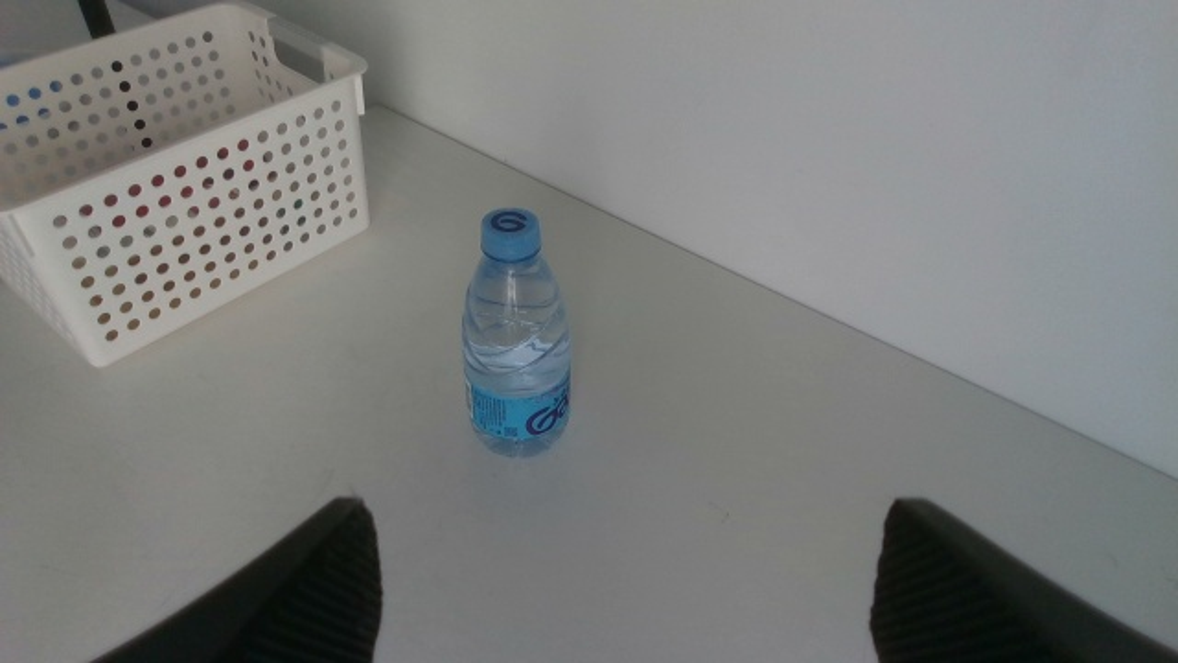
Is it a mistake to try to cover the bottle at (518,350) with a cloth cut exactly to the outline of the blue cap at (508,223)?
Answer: yes
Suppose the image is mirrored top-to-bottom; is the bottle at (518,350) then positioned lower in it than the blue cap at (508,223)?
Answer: no
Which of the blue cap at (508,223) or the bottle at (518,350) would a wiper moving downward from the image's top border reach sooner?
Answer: the blue cap
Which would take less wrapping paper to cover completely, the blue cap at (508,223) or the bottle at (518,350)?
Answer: the blue cap
